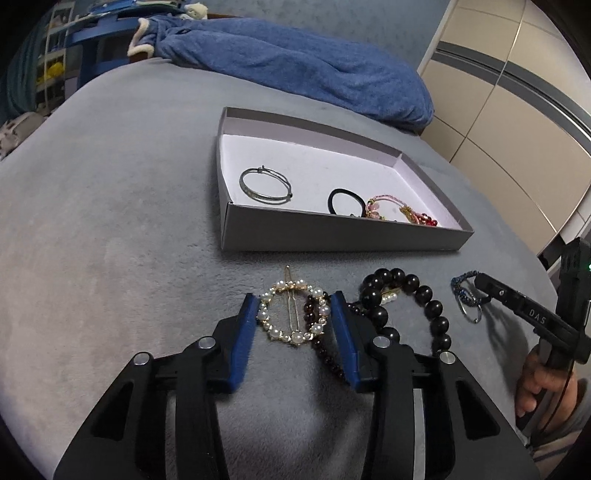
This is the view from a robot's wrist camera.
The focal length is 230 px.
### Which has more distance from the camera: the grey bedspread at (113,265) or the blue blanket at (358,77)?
The blue blanket, by depth.

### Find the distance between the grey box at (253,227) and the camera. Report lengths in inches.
4.8 inches or so.

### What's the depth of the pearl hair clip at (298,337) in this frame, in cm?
The depth is 11.1 centimeters.

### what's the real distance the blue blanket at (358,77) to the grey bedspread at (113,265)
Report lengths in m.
I get 1.096 meters.

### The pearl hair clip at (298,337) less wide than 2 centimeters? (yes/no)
No.

